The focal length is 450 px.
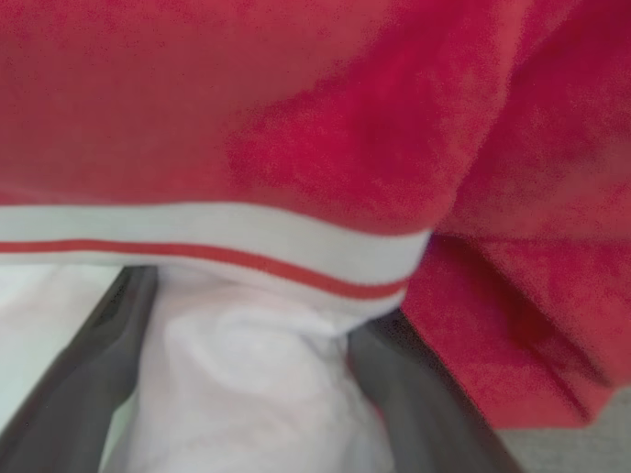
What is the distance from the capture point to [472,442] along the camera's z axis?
6.6cm

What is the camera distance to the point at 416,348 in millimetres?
80

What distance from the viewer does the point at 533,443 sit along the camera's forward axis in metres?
0.099

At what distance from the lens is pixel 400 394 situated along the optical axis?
76 mm

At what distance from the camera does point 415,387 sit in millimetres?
75

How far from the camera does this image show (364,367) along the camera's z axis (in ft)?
0.277

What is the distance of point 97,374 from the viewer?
0.220ft

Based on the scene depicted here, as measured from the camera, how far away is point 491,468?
6.3 cm
